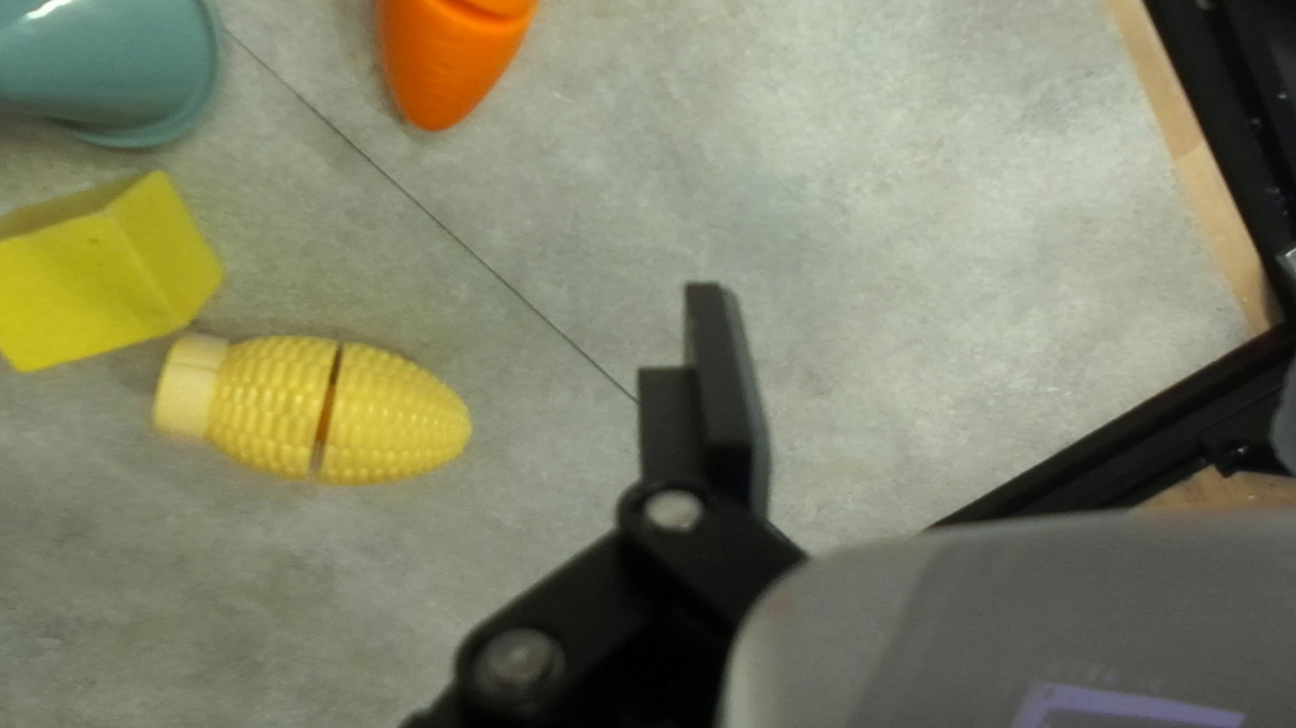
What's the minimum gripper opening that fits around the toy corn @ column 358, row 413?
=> approx. 35mm
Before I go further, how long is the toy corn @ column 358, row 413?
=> approx. 77mm
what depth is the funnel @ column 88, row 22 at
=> approx. 197mm
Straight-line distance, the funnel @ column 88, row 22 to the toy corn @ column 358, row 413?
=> approx. 105mm
